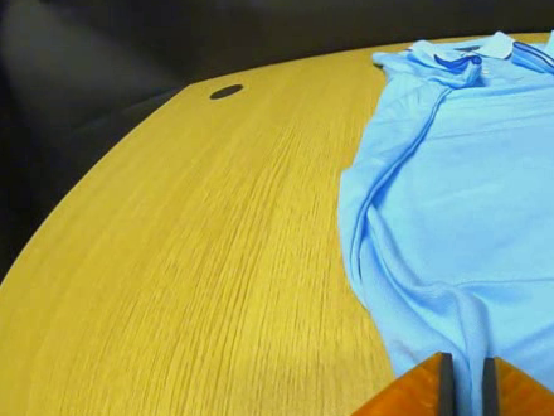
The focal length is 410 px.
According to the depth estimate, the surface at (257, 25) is 65.9 cm from the camera.
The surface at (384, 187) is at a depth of 25.5 cm.
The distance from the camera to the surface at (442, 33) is 60.1 cm.
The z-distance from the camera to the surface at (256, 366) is 18.1 cm.
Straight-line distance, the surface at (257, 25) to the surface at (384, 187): 54.3 cm.
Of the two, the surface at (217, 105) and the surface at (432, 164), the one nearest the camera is the surface at (432, 164).
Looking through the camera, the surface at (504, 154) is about 24.3 cm away.
